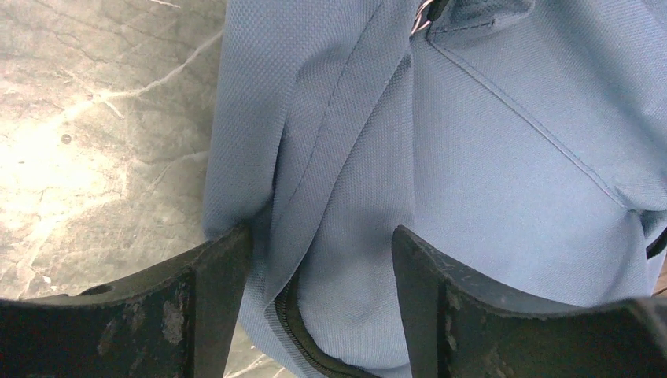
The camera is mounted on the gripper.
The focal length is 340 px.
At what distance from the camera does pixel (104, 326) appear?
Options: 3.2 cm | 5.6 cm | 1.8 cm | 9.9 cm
5.6 cm

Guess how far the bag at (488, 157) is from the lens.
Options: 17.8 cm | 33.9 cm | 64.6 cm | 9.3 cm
17.8 cm

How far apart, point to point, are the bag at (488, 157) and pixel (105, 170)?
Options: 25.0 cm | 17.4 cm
17.4 cm

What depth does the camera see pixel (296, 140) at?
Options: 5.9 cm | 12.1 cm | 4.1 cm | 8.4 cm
12.1 cm

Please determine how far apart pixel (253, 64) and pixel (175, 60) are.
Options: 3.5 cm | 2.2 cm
3.5 cm

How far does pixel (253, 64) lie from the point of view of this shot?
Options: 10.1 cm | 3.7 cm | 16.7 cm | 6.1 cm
10.1 cm

